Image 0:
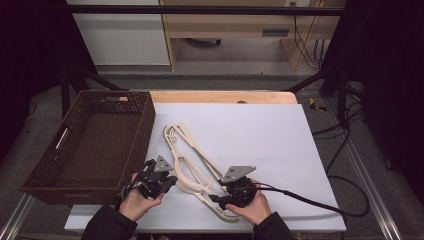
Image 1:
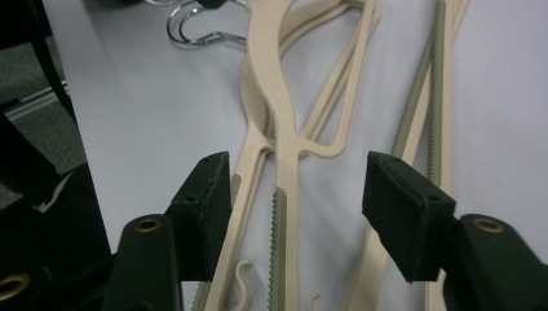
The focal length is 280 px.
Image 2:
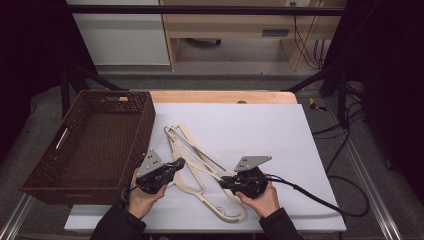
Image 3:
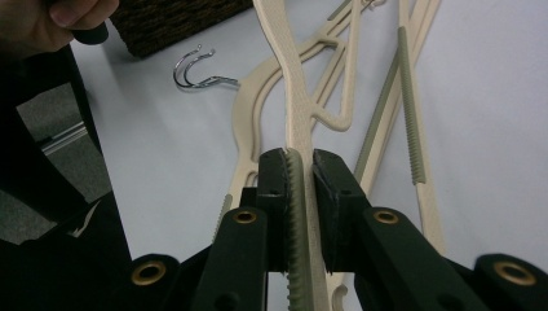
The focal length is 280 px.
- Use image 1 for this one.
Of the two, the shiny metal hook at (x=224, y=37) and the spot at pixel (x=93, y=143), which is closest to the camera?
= spot at pixel (x=93, y=143)
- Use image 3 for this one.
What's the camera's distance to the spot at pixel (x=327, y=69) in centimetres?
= 25.0
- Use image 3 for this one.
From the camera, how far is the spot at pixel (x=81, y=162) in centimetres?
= 119.5
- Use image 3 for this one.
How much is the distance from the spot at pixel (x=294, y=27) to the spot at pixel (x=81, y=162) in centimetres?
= 124.2
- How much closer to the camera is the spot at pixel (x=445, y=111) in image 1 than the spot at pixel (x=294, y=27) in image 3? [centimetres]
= 12.4
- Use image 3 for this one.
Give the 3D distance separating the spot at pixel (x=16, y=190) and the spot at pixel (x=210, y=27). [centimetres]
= 36.5
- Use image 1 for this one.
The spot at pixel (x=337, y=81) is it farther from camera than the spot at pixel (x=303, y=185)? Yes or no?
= yes
